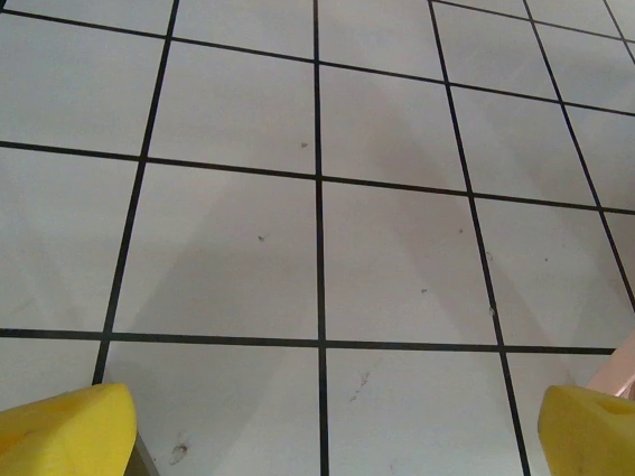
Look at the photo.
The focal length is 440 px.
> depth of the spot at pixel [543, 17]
Somewhere near 15.8 in.
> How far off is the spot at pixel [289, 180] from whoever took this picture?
10.3 in or so.
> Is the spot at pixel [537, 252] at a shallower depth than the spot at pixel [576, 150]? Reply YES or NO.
YES
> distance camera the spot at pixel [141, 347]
7.9 in, roughly.
